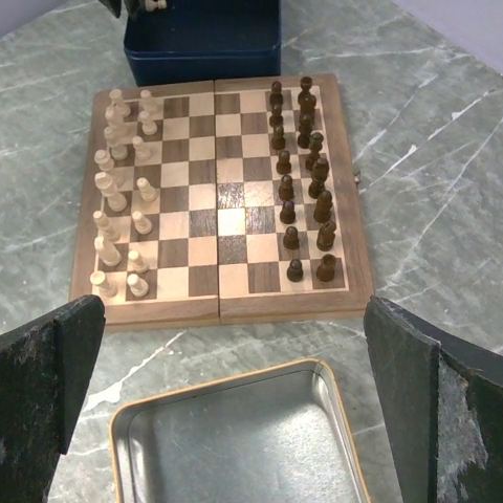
Measured from the fingertips, the silver tin at pixel <237, 440> is eleven inches away.
